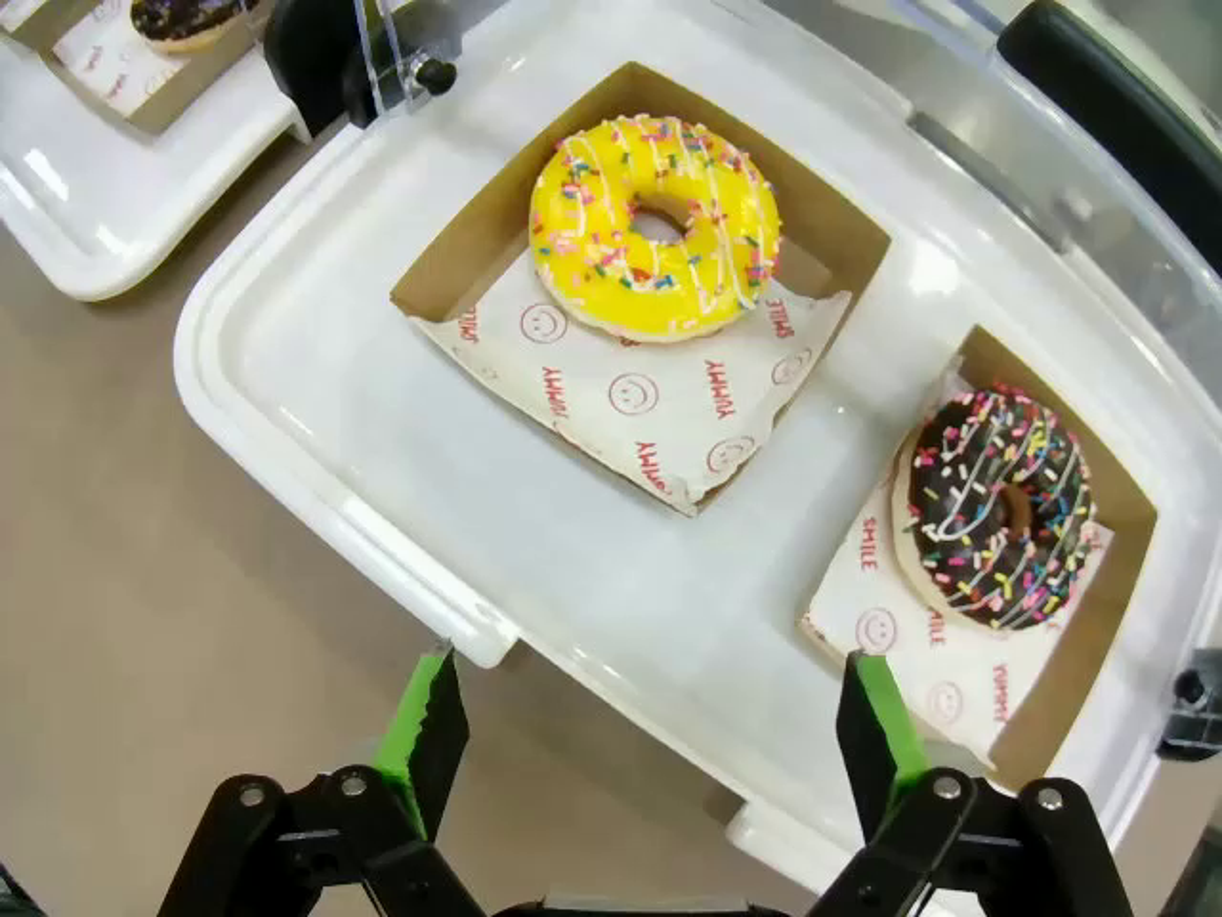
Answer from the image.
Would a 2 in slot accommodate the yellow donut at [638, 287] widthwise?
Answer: No
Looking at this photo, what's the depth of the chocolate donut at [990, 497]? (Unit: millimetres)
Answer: Around 221 mm
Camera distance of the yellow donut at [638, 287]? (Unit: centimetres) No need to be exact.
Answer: Around 23 cm
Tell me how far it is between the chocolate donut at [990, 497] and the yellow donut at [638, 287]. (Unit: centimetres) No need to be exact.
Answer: Around 14 cm
